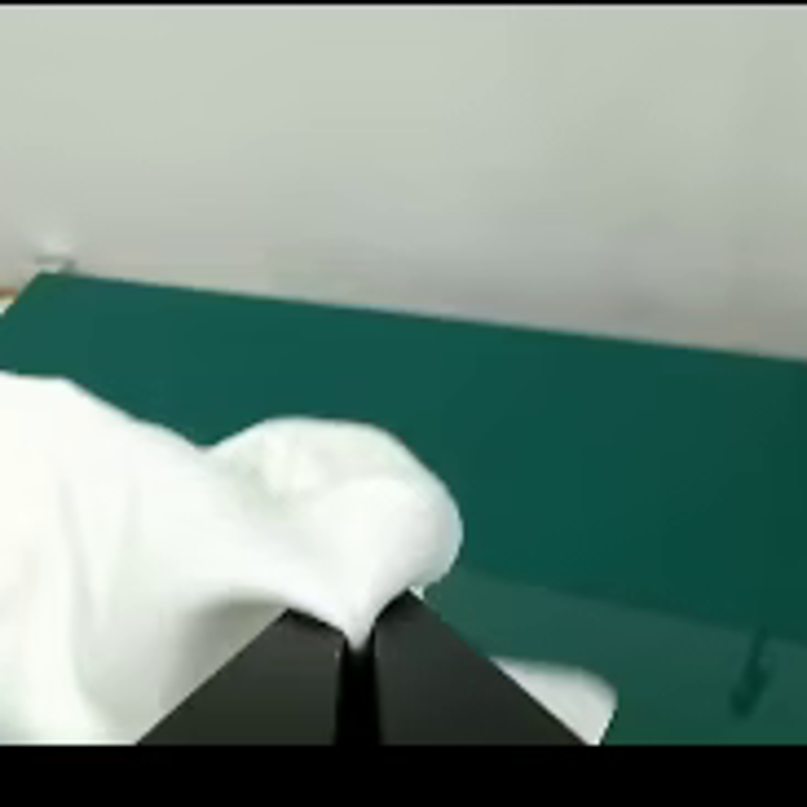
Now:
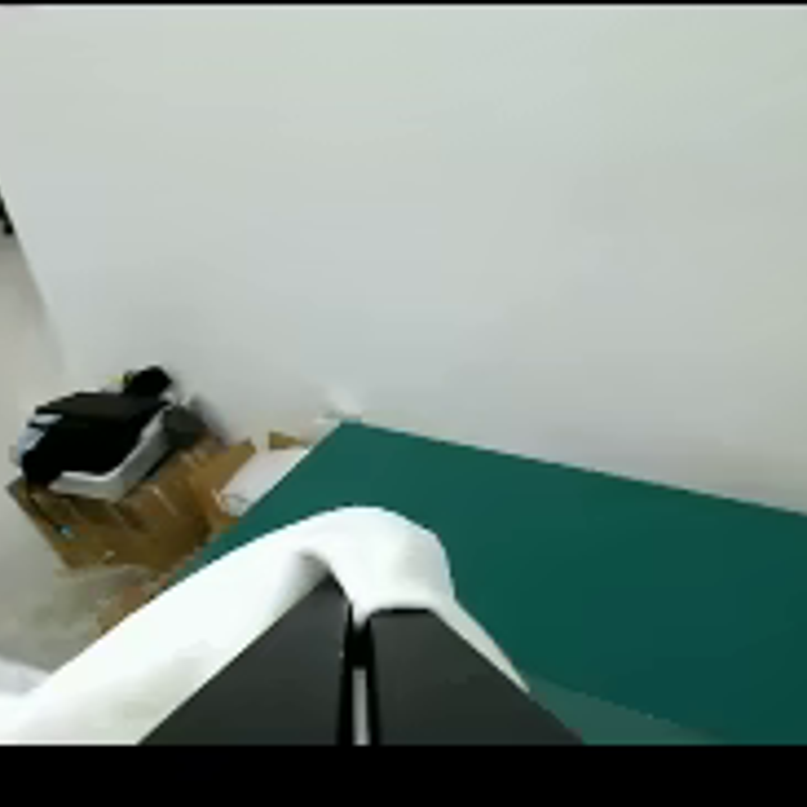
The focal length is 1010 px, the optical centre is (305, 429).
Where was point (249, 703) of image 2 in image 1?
on the gripper
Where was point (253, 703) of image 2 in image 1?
on the gripper
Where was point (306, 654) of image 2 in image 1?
on the gripper
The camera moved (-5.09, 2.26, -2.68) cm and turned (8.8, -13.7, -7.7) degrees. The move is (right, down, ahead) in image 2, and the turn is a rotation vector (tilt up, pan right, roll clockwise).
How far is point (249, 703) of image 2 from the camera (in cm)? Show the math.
Match in image 1: it moves with the camera, so can't triangulate
Estimated depth: about 11.6 cm
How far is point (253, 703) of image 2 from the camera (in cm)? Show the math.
Match in image 1: it moves with the camera, so can't triangulate
Estimated depth: about 11.6 cm
